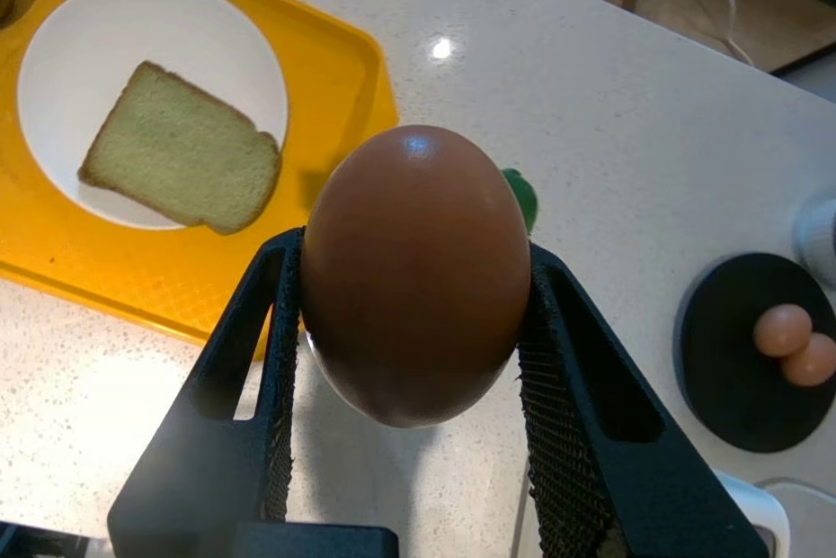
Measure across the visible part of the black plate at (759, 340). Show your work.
Physical size ≈ 20.4 cm
Edges: (755, 451), (763, 253)
Size in pixels = √((763 − 755)² + (451 − 253)²) = 198 px
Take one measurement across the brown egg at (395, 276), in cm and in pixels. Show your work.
Physical size ≈ 4.3 cm
Edges: (302, 276), (529, 276)
Size in pixels = 529 − 302 = 227 px
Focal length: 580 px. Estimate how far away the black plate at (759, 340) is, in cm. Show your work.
Depth = focal length × physical size / size in pixels = 580 × 20.4 / 198 = 59.8 cm
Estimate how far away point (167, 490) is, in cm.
7.3
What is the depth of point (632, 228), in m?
0.571
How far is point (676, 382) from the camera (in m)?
0.579
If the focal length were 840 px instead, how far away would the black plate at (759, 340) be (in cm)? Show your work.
Depth = focal length × physical size / size in pixels = 840 × 20.4 / 198 = 86.5 cm
